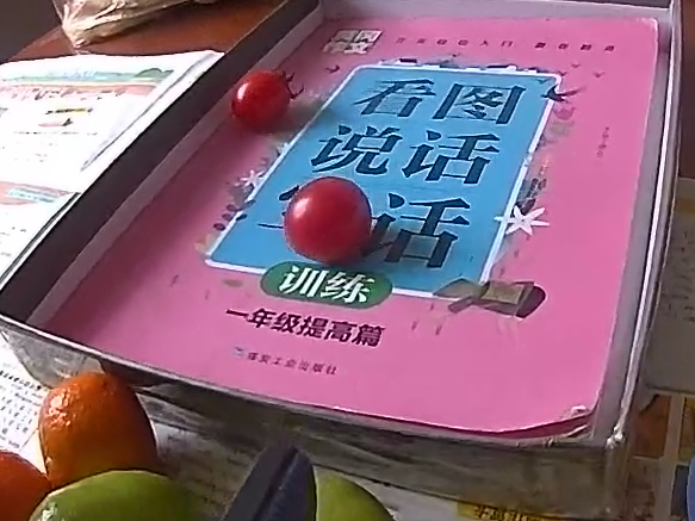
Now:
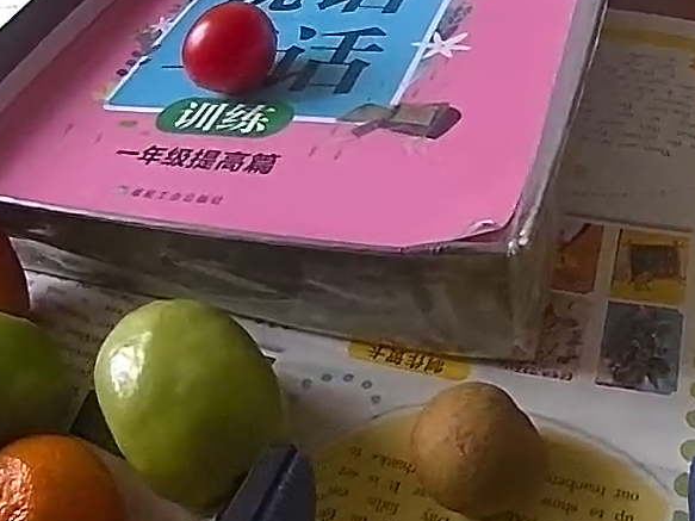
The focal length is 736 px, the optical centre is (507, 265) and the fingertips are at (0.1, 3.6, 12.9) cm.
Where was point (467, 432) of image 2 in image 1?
out of view
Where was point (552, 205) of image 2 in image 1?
[634, 390]
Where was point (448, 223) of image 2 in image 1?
[545, 408]
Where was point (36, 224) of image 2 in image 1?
[160, 384]
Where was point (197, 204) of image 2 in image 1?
[312, 373]
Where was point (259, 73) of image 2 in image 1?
[357, 244]
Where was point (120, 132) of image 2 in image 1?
[227, 291]
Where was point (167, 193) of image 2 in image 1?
[281, 359]
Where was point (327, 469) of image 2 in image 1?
out of view
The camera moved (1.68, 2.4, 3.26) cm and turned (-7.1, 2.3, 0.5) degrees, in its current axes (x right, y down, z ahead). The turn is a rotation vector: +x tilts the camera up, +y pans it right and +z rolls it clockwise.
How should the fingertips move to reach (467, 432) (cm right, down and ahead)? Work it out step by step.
Match in image 1: out of view, so can't triangulate
Depth ≈ 13.7 cm
Right of the camera = (x − centre x) × depth / focal length = (467 − 507) × 13.7 / 736 = -0.7 cm
Down from the camera = (y − centre y) × depth / focal length = (432 − 265) × 13.7 / 736 = 3.1 cm
From the fingertips = (right, down, depth) − fingertips = (-0.7, 3.1, 13.7) − (0.1, 3.6, 12.9) = (-0.8, -0.5, 0.8) cm
If I closed now, would that point be between the fingertips? maybe
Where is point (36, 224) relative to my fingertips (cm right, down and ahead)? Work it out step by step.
Match in image 1: (160, 384)
Lens distortion: too large to triangulate
Depth ≈ 16.6 cm
Right of the camera ≈ -12.5 cm
Down from the camera ≈ -1.1 cm
From the fingertips = (right, down, depth) − fingertips = (-12.5, -1.1, 16.6) − (0.1, 3.6, 12.9) = (-12.6, -4.7, 3.7) cm
If I closed now, would that point be between the fingertips? no
